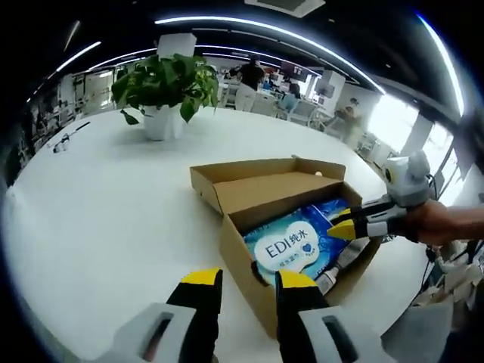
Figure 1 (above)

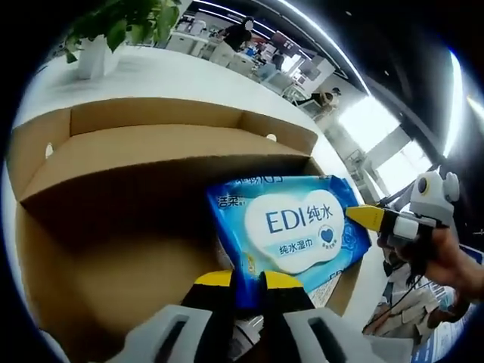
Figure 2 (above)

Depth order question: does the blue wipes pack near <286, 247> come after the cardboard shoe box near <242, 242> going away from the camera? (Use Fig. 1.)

Yep

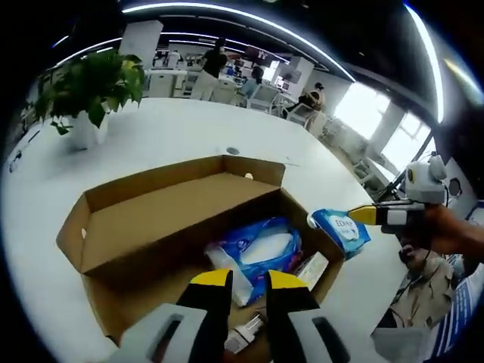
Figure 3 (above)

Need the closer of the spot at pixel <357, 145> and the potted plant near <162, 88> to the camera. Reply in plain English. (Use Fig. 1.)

I'd say the potted plant near <162, 88>.

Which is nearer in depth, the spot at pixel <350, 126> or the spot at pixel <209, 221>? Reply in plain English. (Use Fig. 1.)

The spot at pixel <209, 221> is nearer the lens.

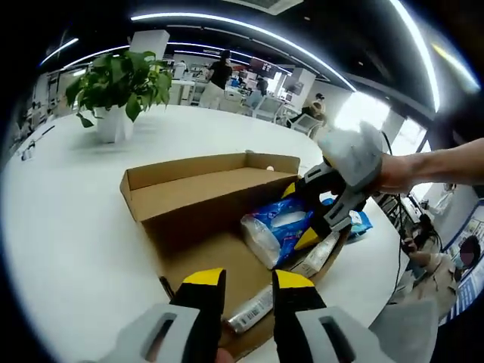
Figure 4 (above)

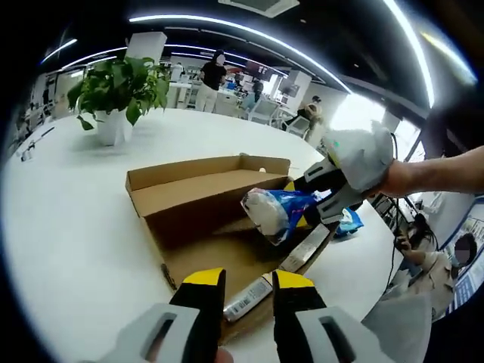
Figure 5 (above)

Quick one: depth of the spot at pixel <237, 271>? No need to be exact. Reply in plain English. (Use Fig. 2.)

Its depth is about 10 cm.

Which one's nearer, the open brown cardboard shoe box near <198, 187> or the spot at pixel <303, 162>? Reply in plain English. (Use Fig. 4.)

Should be the open brown cardboard shoe box near <198, 187>.

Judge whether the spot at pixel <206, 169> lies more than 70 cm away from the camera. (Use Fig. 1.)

Nope

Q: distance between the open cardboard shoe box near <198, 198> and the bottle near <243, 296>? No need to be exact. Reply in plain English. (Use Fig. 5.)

Somewhere around 14 cm.

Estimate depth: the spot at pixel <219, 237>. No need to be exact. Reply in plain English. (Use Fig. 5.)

The depth is 27 cm.

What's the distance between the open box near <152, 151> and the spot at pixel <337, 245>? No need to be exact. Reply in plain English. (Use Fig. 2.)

Estimated: 18 cm.

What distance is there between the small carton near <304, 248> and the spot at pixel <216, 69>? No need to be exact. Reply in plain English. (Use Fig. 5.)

Just about 274 cm.

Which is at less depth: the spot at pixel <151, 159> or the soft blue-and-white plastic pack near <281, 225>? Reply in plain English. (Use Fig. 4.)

Should be the soft blue-and-white plastic pack near <281, 225>.

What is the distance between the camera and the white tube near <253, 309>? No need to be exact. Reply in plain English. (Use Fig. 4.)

Roughly 15 cm from the viewpoint.

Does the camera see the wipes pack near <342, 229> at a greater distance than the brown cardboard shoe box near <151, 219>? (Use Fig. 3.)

Yep

